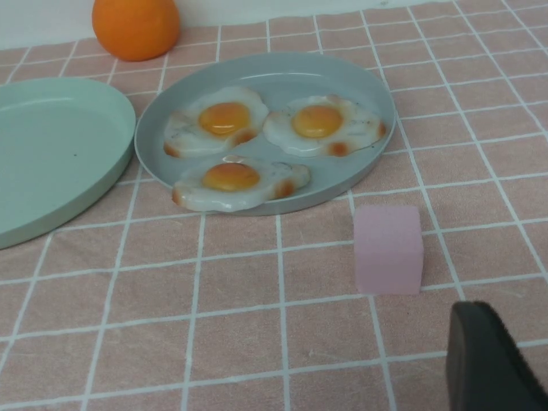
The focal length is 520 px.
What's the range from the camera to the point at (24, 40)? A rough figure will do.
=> It's roughly 55cm from the lens.
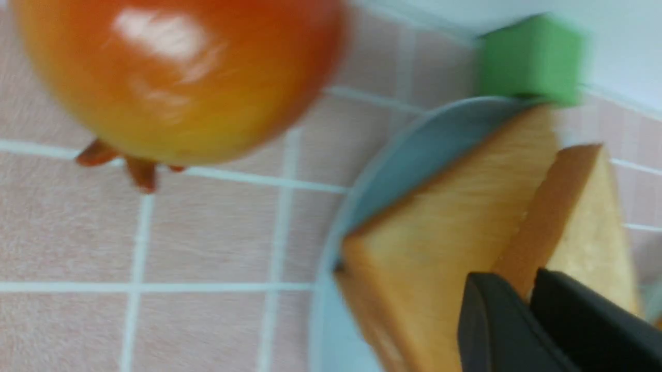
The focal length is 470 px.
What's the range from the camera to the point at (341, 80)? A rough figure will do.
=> It's roughly 23cm from the lens.
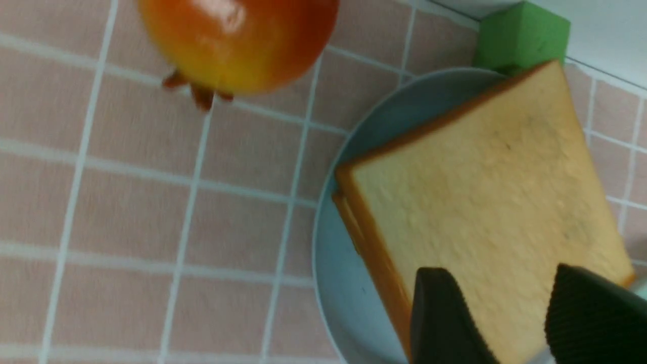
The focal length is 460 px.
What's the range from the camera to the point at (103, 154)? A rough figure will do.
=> It's roughly 21cm from the lens.
